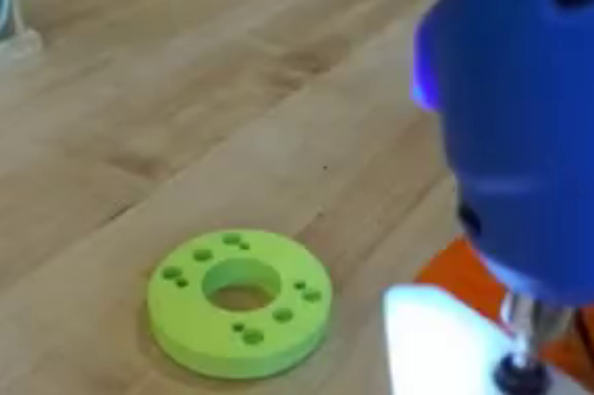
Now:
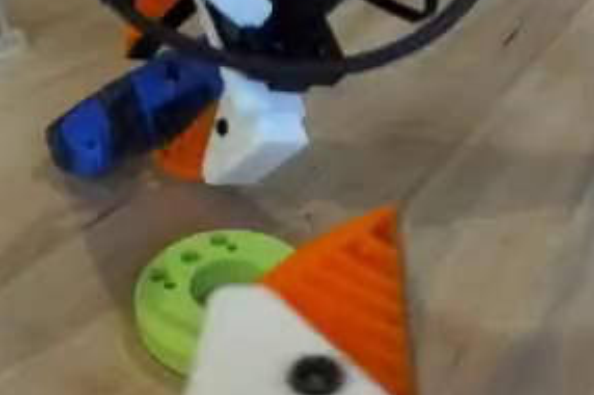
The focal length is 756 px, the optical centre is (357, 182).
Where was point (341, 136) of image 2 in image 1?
[355, 135]
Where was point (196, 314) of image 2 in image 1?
[210, 312]
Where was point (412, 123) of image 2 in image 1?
[423, 124]
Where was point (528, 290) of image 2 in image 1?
hidden
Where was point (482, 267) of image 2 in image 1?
hidden
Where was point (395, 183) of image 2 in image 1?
[407, 184]
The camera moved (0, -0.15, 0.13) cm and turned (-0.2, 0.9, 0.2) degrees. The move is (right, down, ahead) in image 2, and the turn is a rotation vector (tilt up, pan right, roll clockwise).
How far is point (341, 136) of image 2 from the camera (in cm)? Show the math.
Same point in image 1: (355, 135)
Lens distortion: small
Without the rotation = (355, 135) rotated by (0.2, -0.9, -0.2) degrees = (343, 132)
Parallax in y = 132 - 136 = -4 px, too small to triangulate
Estimated depth: about 52.3 cm
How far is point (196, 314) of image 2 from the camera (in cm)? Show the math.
Same point in image 1: (210, 312)
Lens distortion: small
Without the rotation = (210, 312) rotated by (0.2, -0.9, -0.2) degrees = (198, 310)
Parallax in y = 310 - 314 = -4 px, too small to triangulate
Estimated depth: about 35.0 cm
